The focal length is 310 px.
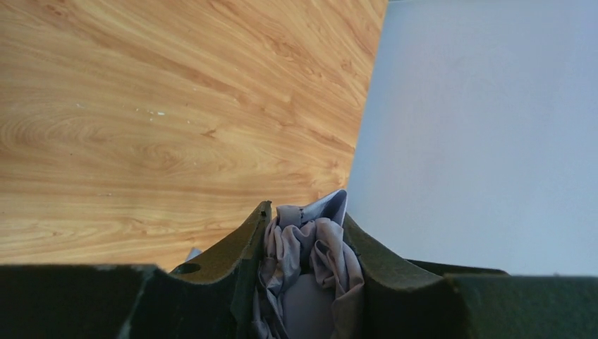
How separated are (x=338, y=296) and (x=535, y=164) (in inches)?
30.63

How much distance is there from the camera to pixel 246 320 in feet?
0.267

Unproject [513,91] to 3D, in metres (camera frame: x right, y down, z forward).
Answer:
(0.491, -0.191, 0.710)

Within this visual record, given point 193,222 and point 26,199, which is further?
point 193,222

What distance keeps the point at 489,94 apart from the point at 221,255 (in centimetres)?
83.0

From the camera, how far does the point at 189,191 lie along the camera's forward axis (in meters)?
0.394

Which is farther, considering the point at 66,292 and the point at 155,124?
the point at 155,124

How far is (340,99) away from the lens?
2.318ft

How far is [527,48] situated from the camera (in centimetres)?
70.2

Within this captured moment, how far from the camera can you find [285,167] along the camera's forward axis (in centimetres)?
57.1

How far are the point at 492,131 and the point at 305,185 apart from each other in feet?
1.545

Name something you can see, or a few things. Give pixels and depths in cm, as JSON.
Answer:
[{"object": "umbrella", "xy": [310, 257], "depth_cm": 10.0}, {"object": "table", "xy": [141, 106], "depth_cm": 31.8}]

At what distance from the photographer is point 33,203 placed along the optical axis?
0.256 metres

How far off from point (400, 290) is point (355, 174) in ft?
2.771

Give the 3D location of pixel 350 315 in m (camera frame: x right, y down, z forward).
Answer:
(0.013, 0.039, 0.083)

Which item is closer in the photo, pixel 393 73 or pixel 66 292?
pixel 66 292

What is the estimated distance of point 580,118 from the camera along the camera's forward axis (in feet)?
2.114

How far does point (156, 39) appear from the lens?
31.6 centimetres
